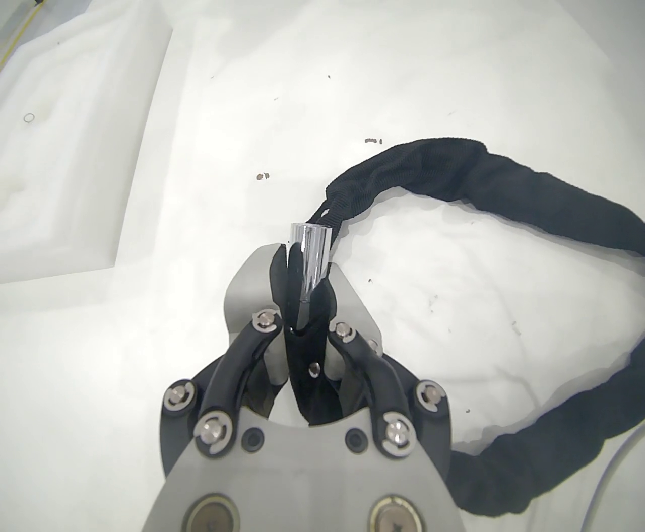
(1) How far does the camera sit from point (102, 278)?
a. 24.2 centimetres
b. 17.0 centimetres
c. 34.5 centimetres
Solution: b
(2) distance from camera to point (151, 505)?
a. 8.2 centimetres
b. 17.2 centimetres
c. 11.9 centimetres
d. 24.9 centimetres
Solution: c
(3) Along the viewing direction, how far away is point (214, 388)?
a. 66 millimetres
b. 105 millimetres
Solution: a
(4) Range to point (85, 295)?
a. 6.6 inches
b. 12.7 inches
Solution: a
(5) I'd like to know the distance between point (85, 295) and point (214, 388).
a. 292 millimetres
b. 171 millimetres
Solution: b
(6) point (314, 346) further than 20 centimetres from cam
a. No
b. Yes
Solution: a
